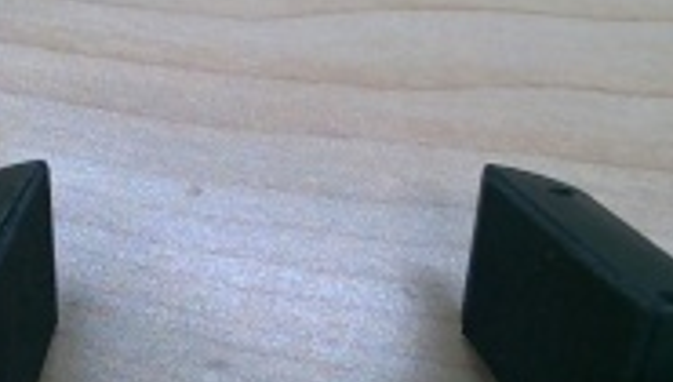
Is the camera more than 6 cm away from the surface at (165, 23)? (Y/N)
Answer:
Y.
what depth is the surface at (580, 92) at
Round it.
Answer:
Approximately 13 cm.
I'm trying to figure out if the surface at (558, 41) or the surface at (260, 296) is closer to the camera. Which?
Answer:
The surface at (260, 296).
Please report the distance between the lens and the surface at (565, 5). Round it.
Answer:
Approximately 14 cm.
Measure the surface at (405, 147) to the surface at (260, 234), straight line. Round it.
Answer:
Approximately 3 cm.
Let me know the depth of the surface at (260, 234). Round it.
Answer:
Approximately 11 cm.
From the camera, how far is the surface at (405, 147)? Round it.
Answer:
Approximately 12 cm.
